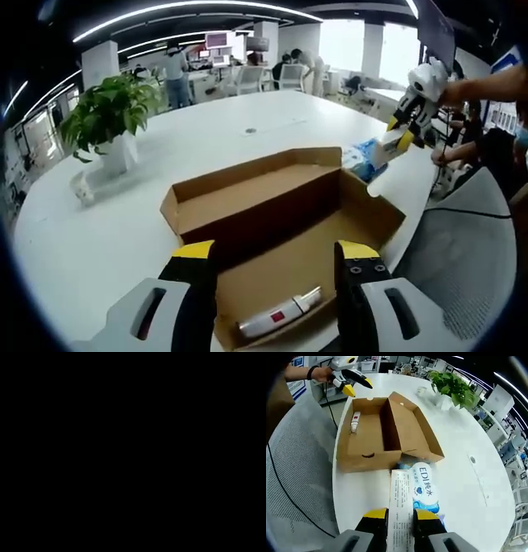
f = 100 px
The additional distance from the camera to the plant at pixel (452, 387), beyond the blue-and-white soft tissue pack at pixel (422, 489), is 23.4 centimeters.
The additional distance from the camera to the small white cup at pixel (422, 389), beyond the box at pixel (382, 431), is 26.4 centimeters.
The additional distance from the camera to the spot at pixel (391, 384), beyond the spot at pixel (398, 428), is 50.2 centimeters.
